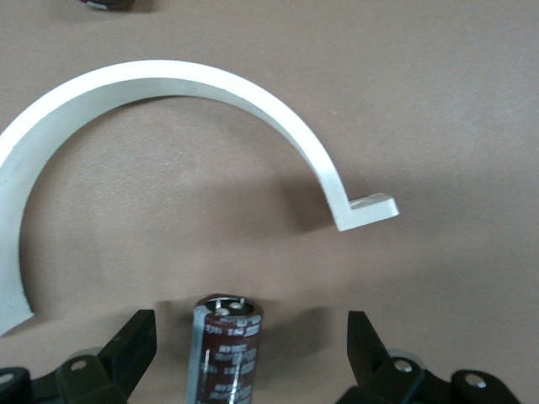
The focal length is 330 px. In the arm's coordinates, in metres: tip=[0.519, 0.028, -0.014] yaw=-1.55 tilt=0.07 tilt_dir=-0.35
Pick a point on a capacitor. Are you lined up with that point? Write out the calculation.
Capacitor: at (226, 350)
Going straight down, the gripper lands at: (251, 328)
Offset right in the picture ≈ -0.009 m
Offset up in the picture ≈ 0.005 m, after correcting for the viewing angle (in raw pixels, the point is below the landing spot)
Picture right, in the arm's axes = (cos(yaw), sin(yaw)) = (cos(-1.55), sin(-1.55)) = (0.021, -1.000)
Picture up, in the arm's axes = (-sin(yaw), cos(yaw)) = (1.000, 0.021)
Move = offset right × picture right + offset up × picture up = -0.009 × (0.021, -1.000) + 0.005 × (1.000, 0.021) = (0.005, 0.009) m
Target = tip + move = (0.519, 0.028) + (0.005, 0.009) = (0.524, 0.037) m
Distance to move = √(0.005² + 0.009²) = 0.010 m
Lined up (within 0.02 m)? 0.010 < 0.02, so yes
